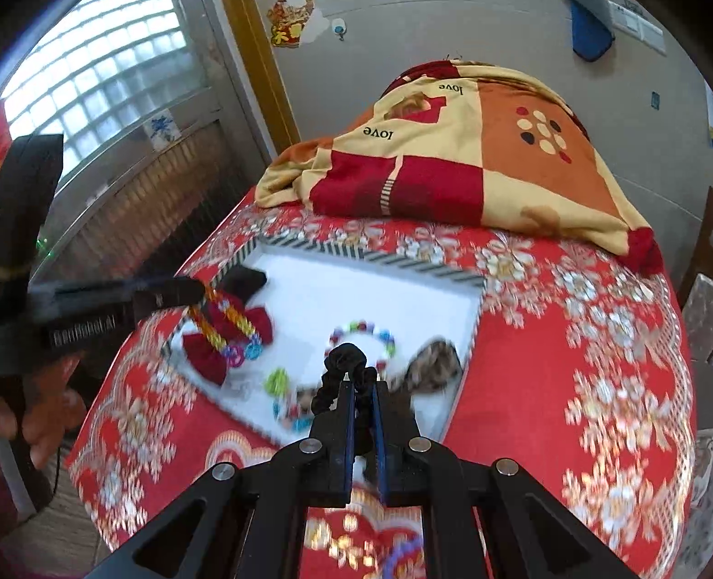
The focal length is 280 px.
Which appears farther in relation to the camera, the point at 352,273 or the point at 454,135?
the point at 454,135

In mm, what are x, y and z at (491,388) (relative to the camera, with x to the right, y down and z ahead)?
(126, 89, 226)

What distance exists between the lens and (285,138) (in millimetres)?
759

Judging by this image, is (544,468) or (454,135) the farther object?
(454,135)

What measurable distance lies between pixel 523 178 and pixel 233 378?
0.473m

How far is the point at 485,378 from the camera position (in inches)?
9.25

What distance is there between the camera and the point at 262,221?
500mm

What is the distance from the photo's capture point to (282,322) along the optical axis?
0.323m

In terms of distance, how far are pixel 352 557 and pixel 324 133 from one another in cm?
94.1

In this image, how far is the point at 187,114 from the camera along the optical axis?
0.475 metres

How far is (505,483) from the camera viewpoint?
5.3cm

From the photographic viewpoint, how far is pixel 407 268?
1.039 ft

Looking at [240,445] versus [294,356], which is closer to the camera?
[240,445]

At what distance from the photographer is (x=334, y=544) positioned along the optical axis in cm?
15.8

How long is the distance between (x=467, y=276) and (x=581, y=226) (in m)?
0.225

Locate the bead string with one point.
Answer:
(243,325)

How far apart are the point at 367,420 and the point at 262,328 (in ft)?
0.723

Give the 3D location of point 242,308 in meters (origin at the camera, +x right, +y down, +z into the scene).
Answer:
(-0.131, 0.020, 0.305)
